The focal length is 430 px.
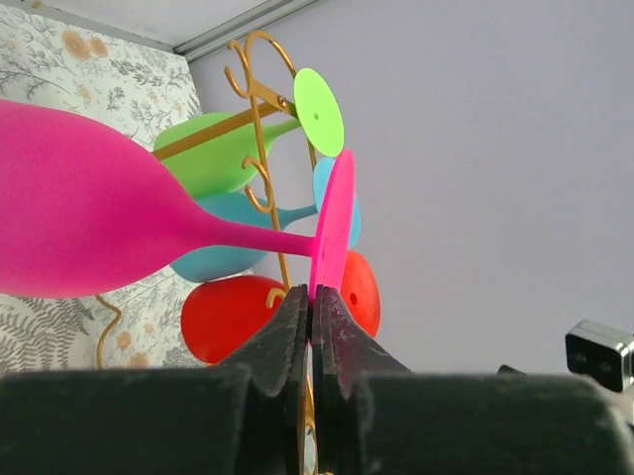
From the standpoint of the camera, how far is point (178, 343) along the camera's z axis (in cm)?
62.3

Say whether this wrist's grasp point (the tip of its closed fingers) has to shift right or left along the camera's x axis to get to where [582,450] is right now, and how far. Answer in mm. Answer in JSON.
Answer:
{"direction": "right", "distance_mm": 19}

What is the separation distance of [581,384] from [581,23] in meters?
0.755

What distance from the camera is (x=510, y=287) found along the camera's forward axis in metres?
0.714

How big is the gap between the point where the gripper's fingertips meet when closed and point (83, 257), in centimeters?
8.5

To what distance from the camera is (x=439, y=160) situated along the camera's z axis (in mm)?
715

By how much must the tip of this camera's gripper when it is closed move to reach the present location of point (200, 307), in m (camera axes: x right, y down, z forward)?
(-0.107, 0.044, 0.245)

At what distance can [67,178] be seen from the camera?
0.150 meters

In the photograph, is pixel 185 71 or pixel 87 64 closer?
pixel 87 64

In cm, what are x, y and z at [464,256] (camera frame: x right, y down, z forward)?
(25.4, 3.3, 73.2)

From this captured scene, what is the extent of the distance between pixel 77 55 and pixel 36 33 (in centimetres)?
5.5

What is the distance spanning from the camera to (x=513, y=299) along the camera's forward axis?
71.6cm

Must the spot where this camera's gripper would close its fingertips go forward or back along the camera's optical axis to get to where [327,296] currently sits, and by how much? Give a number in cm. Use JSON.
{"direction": "back", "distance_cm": 2.2}

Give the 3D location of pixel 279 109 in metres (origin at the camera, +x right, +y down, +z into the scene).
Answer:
(-0.028, -0.096, 0.319)

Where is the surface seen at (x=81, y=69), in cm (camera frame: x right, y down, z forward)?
(-31.8, -22.7, 57.7)

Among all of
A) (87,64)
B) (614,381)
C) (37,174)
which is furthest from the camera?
(87,64)

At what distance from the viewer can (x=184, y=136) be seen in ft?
1.297

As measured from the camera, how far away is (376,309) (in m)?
0.358

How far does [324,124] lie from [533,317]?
21.58 inches

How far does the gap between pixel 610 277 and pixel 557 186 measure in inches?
6.54

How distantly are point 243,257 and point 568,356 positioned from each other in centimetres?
28.5

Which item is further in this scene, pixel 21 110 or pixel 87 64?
pixel 87 64

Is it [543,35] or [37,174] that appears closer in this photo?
[37,174]

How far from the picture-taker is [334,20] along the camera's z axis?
2.381ft

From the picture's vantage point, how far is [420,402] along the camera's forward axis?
3.1 cm

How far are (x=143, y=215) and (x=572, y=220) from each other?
2.252ft

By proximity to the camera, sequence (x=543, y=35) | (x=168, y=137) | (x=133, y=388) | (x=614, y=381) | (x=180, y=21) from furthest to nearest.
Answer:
(x=180, y=21), (x=543, y=35), (x=168, y=137), (x=614, y=381), (x=133, y=388)
